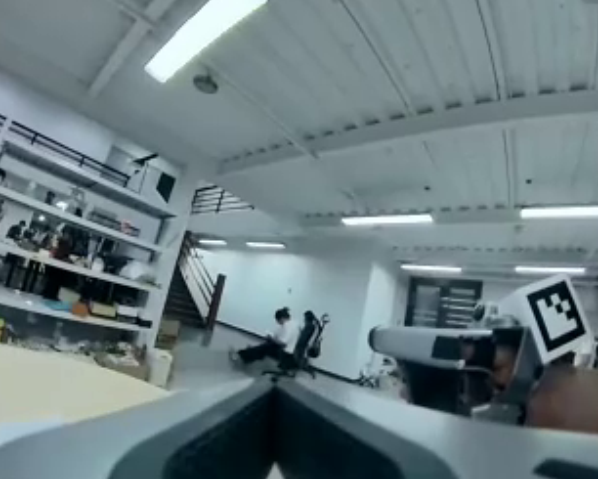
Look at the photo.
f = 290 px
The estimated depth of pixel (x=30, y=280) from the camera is 3.51m.
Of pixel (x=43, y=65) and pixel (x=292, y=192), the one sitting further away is pixel (x=292, y=192).
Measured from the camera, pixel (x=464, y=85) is 1.93m away.
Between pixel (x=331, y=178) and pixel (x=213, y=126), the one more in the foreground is pixel (x=213, y=126).
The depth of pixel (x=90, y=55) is 2.16m.
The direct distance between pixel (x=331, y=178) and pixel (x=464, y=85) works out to 2.13m.
